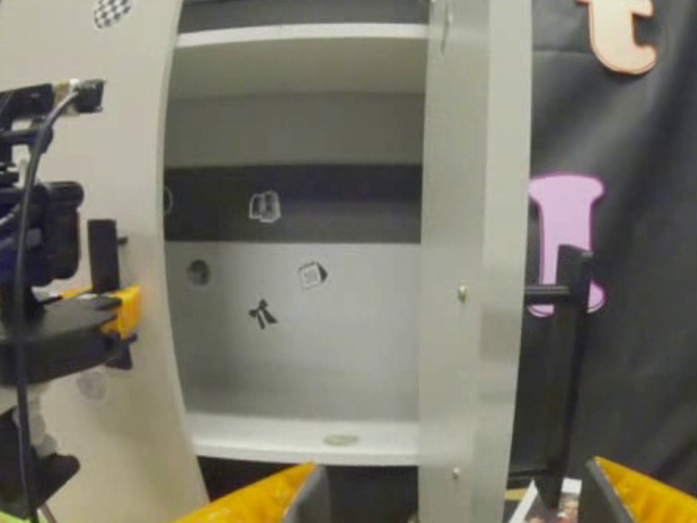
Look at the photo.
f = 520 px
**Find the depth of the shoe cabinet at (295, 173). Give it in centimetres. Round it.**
75

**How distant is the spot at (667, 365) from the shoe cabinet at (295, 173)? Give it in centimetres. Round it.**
91

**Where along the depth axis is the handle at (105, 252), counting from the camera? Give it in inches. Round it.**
16

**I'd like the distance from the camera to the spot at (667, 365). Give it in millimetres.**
939

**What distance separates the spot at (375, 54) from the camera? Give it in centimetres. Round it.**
47

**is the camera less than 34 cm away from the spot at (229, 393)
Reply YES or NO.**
NO

